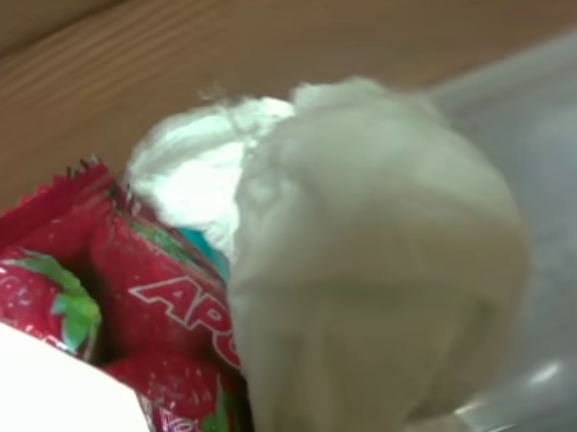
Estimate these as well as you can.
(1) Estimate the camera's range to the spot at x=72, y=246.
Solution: About 88 mm
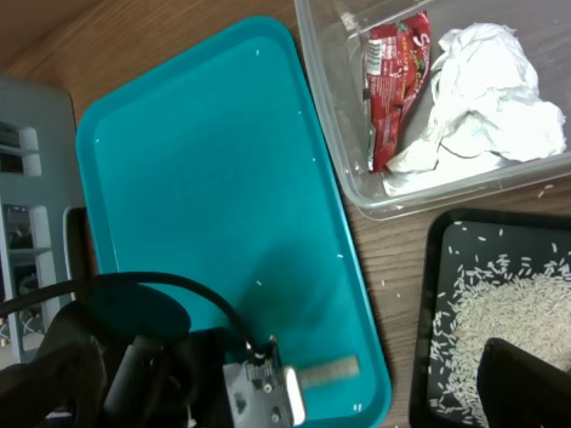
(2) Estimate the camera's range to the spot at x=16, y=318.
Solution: About 395 mm
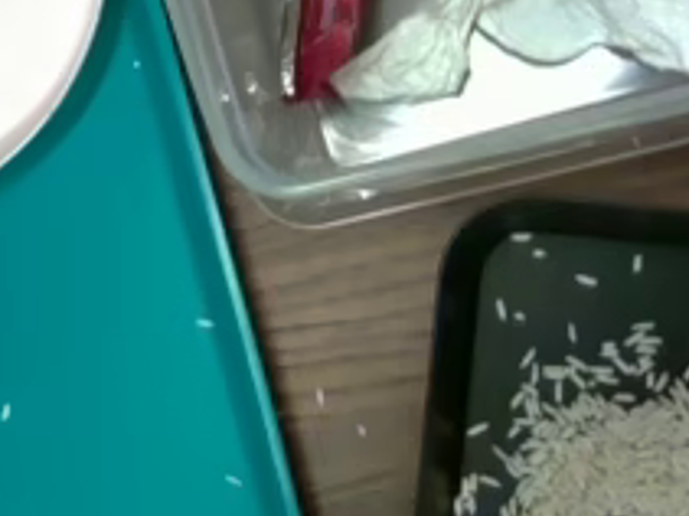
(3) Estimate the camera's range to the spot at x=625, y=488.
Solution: About 348 mm
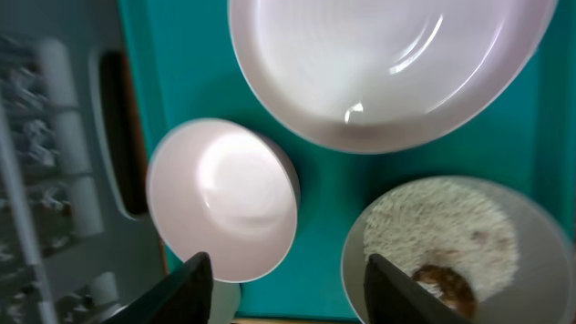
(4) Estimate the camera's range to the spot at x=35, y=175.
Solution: About 209 mm
